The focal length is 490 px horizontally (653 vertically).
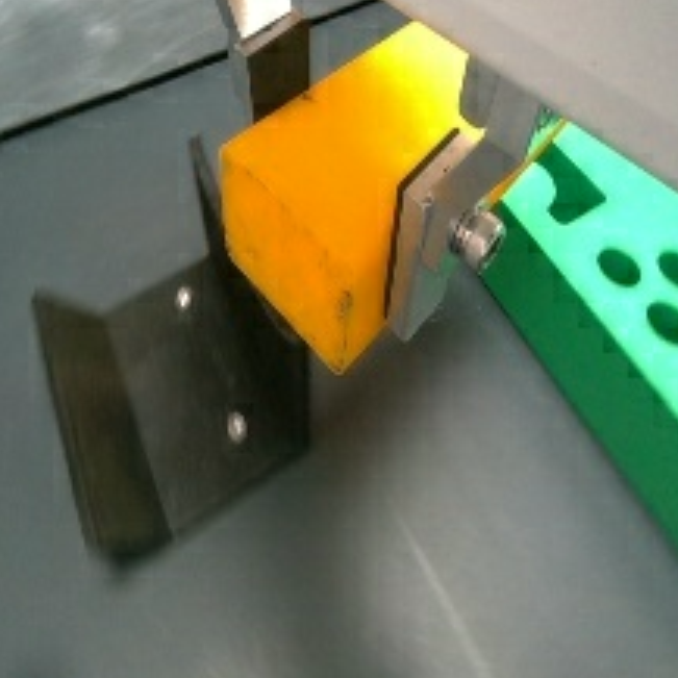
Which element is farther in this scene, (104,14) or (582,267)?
(104,14)

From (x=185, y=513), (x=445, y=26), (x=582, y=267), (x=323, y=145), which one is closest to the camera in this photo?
(x=445, y=26)

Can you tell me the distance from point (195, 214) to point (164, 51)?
0.140 meters

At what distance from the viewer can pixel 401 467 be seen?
25.9 cm

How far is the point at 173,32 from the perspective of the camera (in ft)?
1.319

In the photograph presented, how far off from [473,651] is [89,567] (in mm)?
181

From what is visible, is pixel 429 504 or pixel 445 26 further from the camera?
pixel 429 504

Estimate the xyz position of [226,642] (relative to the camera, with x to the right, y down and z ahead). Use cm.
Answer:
(-5.0, 10.2, 21.7)

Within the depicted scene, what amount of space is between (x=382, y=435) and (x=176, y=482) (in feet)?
0.357

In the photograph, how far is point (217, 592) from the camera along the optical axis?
0.226m

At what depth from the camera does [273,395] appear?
0.868 feet

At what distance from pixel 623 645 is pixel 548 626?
0.108 feet

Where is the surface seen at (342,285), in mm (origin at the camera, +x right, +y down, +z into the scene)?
(1, -10, 128)

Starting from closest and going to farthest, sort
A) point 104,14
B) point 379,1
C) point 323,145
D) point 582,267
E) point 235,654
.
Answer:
point 323,145, point 235,654, point 582,267, point 104,14, point 379,1

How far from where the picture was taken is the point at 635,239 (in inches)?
10.62

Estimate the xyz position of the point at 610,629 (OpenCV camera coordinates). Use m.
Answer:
(0.124, 0.100, 0.227)

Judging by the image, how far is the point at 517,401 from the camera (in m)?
0.280

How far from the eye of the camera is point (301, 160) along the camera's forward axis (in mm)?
141

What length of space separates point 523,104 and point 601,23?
46 mm

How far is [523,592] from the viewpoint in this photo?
0.233 metres

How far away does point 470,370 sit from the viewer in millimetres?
288

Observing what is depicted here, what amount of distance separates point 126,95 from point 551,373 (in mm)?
362
